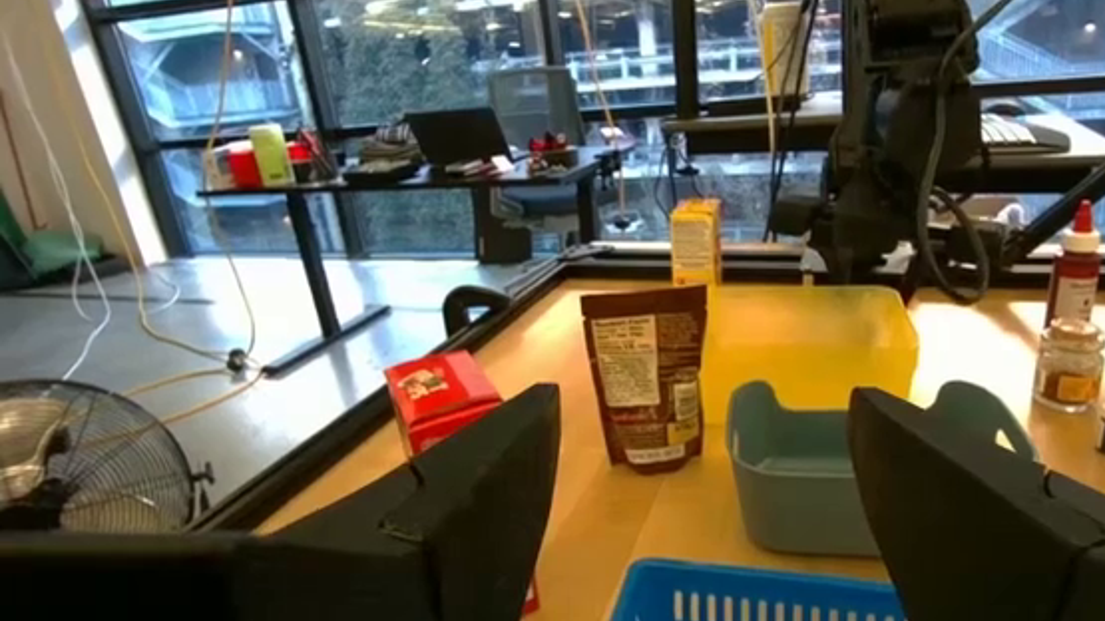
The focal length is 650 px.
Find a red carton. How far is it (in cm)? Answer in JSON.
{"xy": [444, 395], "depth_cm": 28.9}
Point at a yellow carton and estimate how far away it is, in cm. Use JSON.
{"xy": [697, 215], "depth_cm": 59.6}
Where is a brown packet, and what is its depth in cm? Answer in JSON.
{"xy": [644, 325], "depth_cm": 40.3}
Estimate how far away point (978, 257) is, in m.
0.499
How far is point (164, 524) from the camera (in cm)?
138.7
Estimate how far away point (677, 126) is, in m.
1.221
